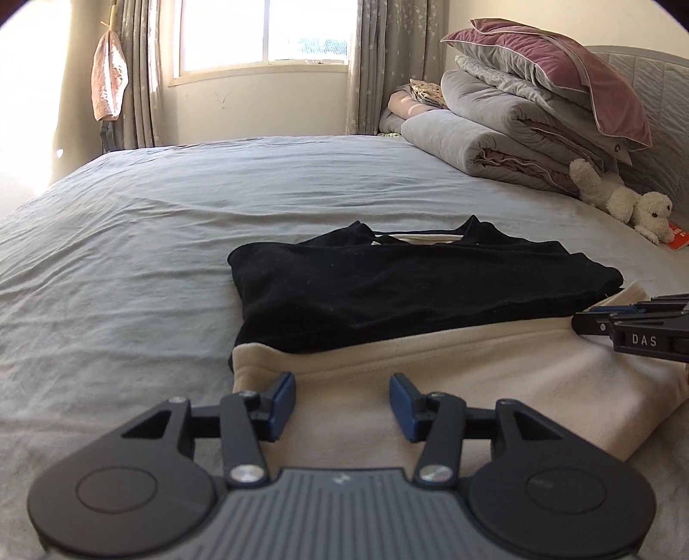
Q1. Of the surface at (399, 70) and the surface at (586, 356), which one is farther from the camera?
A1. The surface at (399, 70)

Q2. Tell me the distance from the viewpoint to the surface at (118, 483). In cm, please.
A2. 5 cm

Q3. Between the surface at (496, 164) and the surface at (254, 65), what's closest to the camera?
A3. The surface at (496, 164)

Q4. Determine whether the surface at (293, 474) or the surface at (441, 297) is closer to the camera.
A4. The surface at (293, 474)

